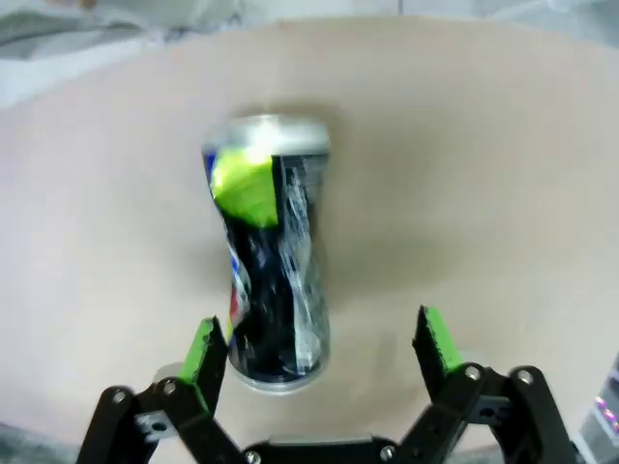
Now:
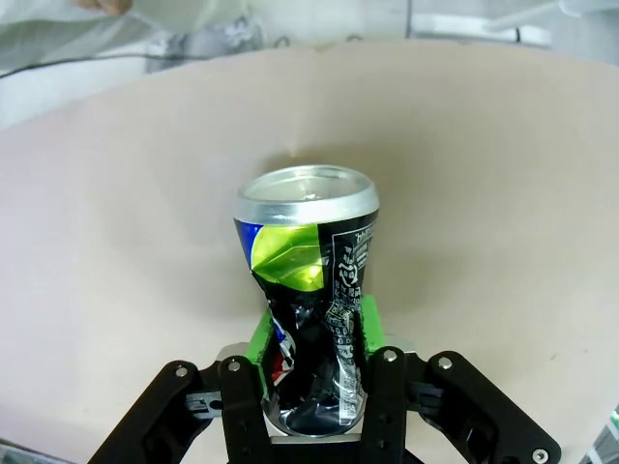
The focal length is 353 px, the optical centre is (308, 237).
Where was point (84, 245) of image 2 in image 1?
[79, 211]
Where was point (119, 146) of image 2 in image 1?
[113, 120]
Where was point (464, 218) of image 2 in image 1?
[425, 183]
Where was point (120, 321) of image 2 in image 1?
[109, 285]
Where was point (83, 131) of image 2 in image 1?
[82, 108]
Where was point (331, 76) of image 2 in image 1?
[298, 55]
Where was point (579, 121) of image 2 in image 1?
[538, 94]
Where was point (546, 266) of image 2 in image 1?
[512, 233]
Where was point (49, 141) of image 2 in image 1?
[52, 117]
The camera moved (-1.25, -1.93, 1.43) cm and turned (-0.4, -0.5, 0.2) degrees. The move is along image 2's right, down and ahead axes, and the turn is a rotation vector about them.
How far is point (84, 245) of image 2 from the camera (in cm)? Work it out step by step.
Match in image 1: (79, 211)
Lens distortion: too large to triangulate
Depth: about 15.9 cm
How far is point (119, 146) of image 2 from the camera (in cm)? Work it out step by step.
Match in image 1: (113, 120)
Lens distortion: too large to triangulate
Depth: about 14.0 cm
